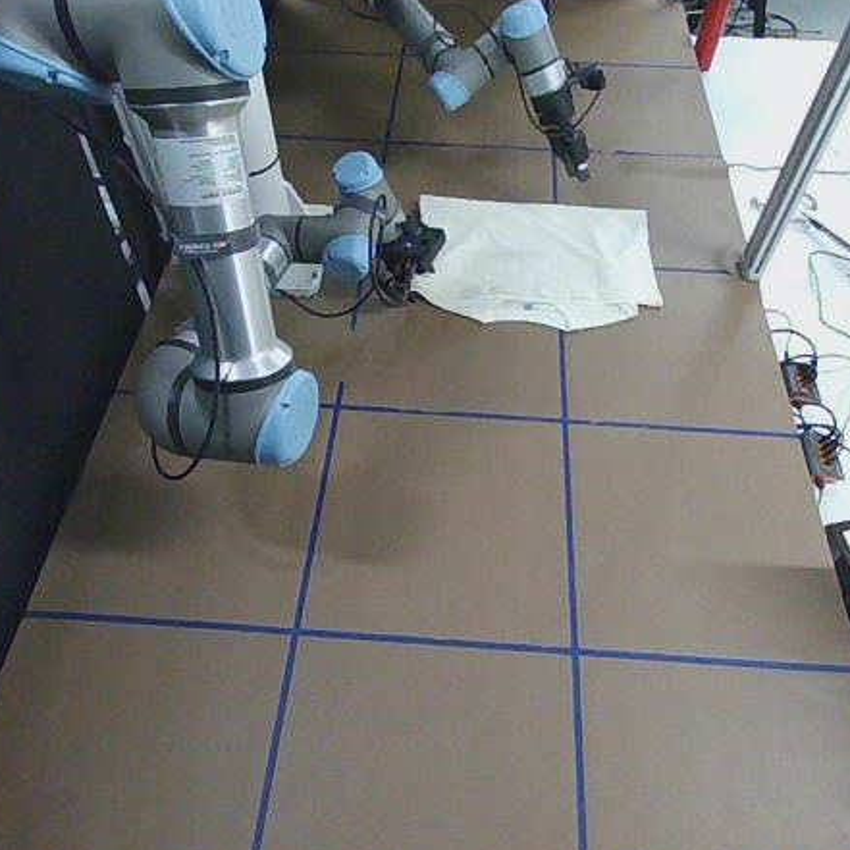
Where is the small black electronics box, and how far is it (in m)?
(798, 376), 1.380 m
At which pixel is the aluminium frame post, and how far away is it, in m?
(816, 139), 1.174 m
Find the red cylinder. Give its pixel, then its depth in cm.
(719, 10), 196.0 cm
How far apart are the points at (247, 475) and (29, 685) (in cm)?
41.8
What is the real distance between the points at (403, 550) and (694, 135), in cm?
130.4
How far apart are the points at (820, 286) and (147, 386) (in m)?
1.416
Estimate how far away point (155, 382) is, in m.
0.841
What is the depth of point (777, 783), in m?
0.908
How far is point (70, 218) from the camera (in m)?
1.157
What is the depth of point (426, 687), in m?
0.975
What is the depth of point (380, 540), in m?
1.105
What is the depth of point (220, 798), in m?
0.899
